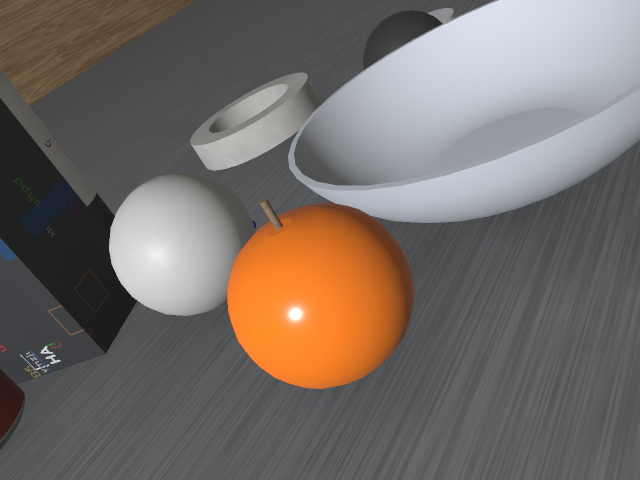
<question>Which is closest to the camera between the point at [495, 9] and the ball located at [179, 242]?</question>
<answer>the ball located at [179, 242]</answer>
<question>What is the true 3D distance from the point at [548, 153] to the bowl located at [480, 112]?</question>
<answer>13.9 centimeters</answer>
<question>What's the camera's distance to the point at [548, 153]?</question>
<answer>16.9 centimeters</answer>
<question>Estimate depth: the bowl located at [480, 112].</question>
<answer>30.1 centimeters</answer>
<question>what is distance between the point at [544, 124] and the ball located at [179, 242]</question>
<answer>17.0 centimeters</answer>
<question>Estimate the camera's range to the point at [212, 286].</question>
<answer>24.8 centimeters</answer>
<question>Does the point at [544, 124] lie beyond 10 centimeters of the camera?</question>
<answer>yes</answer>
